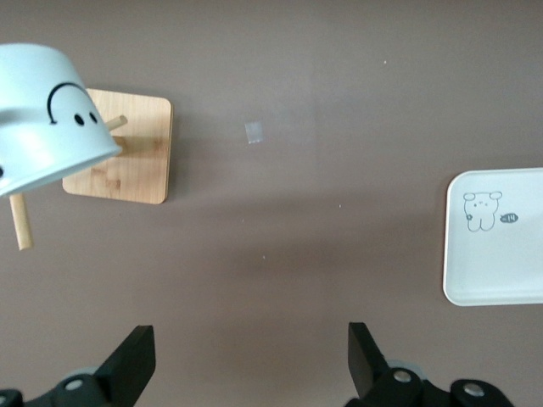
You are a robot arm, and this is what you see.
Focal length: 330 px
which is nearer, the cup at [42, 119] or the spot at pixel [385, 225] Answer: The cup at [42, 119] is closest.
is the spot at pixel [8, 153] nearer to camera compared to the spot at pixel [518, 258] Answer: Yep.
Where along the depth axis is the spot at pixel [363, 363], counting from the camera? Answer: I'd estimate 122 mm.
